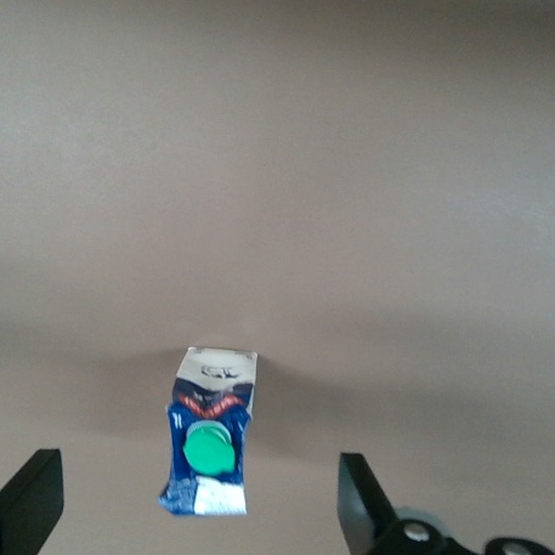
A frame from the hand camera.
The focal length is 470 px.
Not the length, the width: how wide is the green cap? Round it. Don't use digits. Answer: four centimetres
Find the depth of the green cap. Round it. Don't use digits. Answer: thirty-five centimetres
